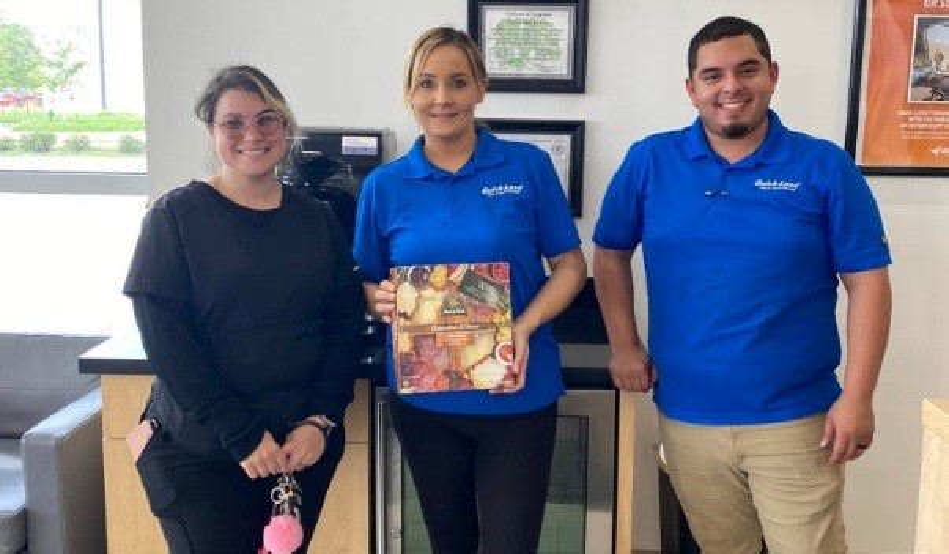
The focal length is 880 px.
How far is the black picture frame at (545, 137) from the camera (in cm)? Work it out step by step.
Endpoints: (479, 121), (585, 122)
Actual size ≈ 30.2 cm
Apparent size = √((585 − 479)² + (122 − 121)²) = 106 px
Depth = focal length × actual size ÷ apparent size = 880 × 30.2 ÷ 106 = 250.7 cm
